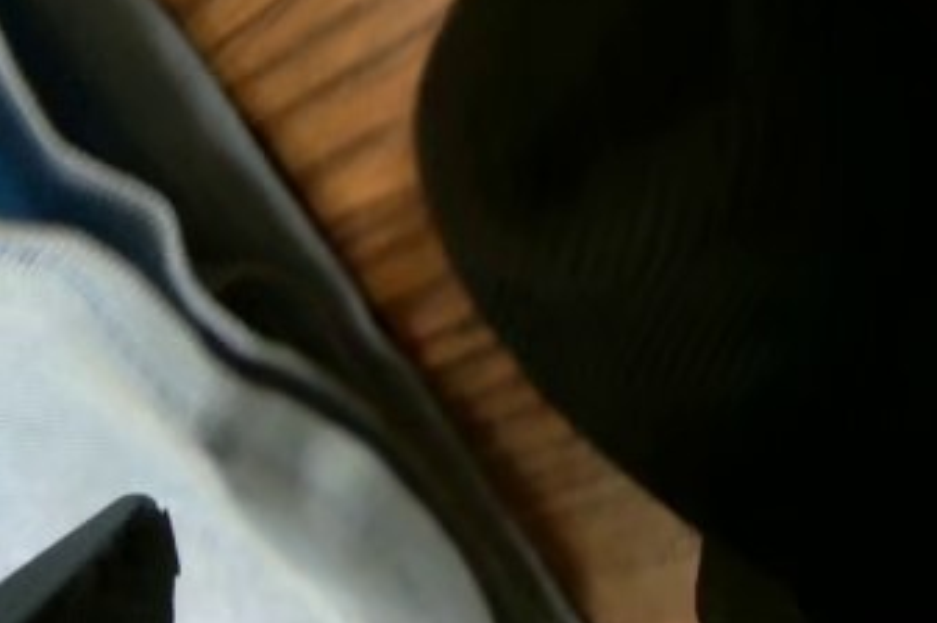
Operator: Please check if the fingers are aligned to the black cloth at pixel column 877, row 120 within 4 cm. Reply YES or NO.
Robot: NO
